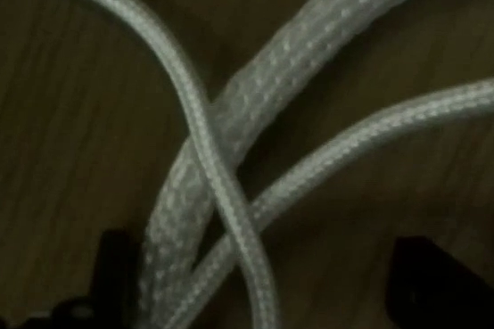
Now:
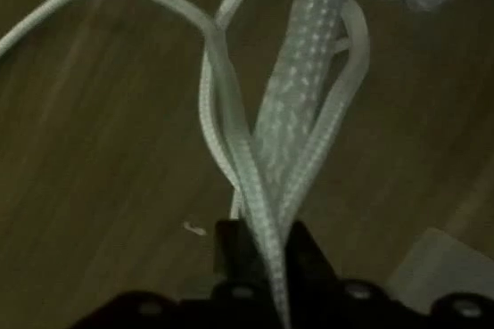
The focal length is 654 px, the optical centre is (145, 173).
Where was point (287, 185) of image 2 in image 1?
moved
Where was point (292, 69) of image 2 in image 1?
moved
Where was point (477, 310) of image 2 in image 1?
on the gripper
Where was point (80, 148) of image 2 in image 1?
out of view
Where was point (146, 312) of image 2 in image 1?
on the gripper
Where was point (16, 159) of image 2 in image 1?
out of view
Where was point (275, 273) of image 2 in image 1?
on the gripper
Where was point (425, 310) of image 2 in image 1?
on the gripper
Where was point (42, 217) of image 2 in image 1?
out of view
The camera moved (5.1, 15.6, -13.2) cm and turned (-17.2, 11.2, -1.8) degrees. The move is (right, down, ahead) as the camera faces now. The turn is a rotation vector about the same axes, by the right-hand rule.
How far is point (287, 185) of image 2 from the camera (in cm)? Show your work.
Match in image 1: it moved, so can't triangulate
Depth by eye ≈ 16.0 cm
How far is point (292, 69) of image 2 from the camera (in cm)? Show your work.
Match in image 1: it moved, so can't triangulate
Depth by eye ≈ 16.3 cm
